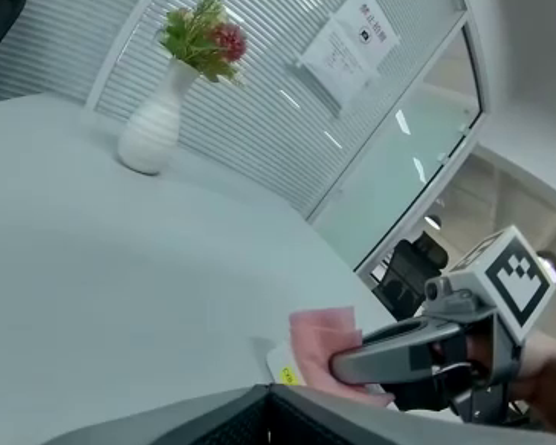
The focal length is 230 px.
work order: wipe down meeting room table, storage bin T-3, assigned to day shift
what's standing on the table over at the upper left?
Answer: it's a white vase with flowers in it.
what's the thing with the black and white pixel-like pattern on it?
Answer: it's a cube-shaped marker mounted on a gripper.
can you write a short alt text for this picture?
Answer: a hand-held gripper pinches something soft and pink at the edge of a pale table in an office.
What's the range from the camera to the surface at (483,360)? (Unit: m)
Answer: 0.124
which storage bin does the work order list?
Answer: it lists storage bin T-3.
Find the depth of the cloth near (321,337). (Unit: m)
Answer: 0.171
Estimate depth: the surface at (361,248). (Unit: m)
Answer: 2.054
